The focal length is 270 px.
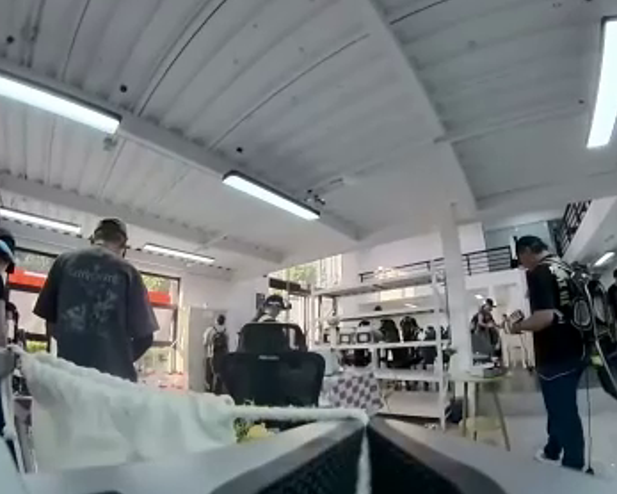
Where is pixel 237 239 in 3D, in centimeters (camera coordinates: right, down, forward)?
(-122.6, -14.7, 471.4)

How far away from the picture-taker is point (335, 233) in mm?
4278

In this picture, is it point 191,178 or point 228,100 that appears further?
point 191,178

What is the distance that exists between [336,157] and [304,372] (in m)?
2.127

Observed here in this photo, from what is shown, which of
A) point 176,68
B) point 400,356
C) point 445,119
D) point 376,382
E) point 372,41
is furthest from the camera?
point 400,356

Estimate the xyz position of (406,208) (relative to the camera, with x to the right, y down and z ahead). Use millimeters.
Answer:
(1314, -552, 3507)

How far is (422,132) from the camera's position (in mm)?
2211

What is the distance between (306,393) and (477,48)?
2.357 meters

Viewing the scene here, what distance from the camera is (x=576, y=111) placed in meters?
1.458

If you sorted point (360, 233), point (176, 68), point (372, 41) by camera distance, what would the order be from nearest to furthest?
point (372, 41), point (176, 68), point (360, 233)

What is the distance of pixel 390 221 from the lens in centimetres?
389.9

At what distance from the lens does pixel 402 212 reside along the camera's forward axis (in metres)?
3.627

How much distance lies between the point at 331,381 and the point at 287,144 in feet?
7.096

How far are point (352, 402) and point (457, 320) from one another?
1778mm

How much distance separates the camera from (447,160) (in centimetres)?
226.4

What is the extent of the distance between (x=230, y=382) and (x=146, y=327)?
46.9 cm

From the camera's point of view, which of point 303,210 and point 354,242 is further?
point 354,242

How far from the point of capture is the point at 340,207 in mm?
3620

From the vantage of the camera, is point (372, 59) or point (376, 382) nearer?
point (372, 59)

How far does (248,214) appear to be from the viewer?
386.0 cm

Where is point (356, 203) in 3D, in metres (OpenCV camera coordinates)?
(0.612, -0.580, 3.481)

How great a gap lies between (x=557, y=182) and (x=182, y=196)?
4700 mm

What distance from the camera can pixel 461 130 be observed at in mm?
2055
